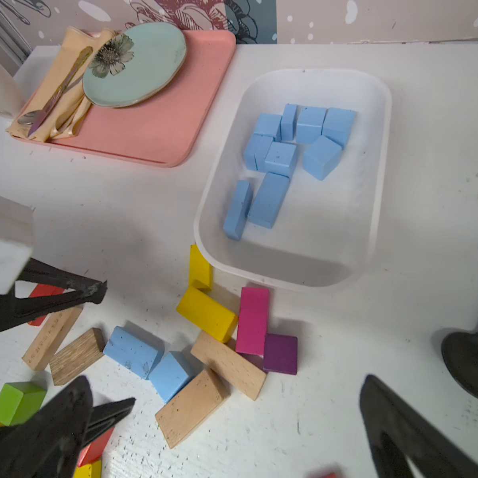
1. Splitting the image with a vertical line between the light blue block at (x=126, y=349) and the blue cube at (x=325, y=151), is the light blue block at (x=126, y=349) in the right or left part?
left
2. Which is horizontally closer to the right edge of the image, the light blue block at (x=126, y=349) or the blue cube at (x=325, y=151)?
the blue cube
